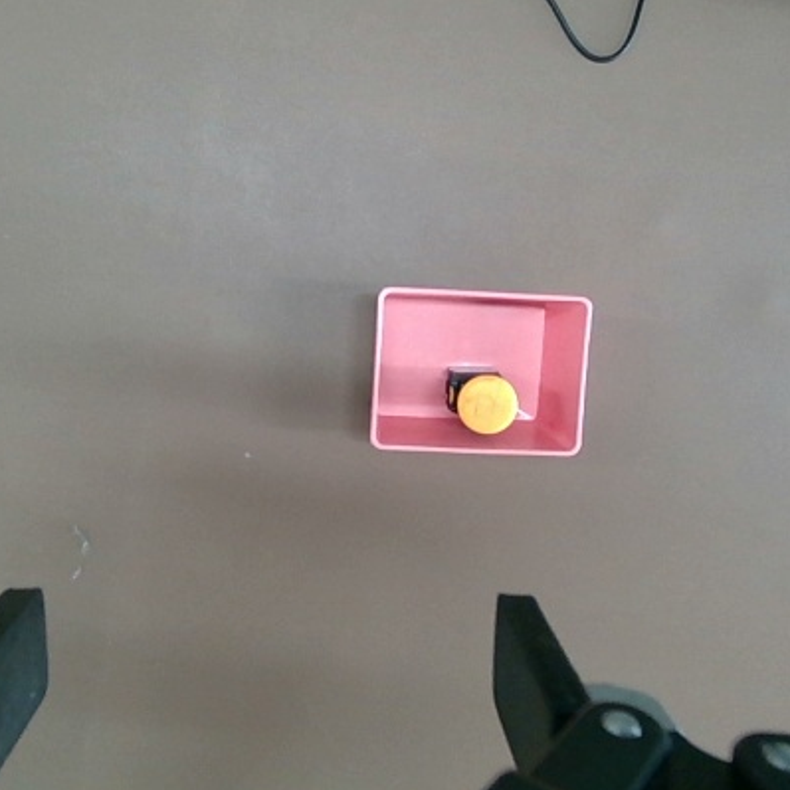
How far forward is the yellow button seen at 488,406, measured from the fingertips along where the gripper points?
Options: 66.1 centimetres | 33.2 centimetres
33.2 centimetres
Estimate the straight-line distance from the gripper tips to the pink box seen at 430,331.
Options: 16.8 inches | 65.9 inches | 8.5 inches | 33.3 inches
16.8 inches
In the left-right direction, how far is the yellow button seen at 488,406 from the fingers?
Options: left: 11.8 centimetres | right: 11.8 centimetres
right: 11.8 centimetres
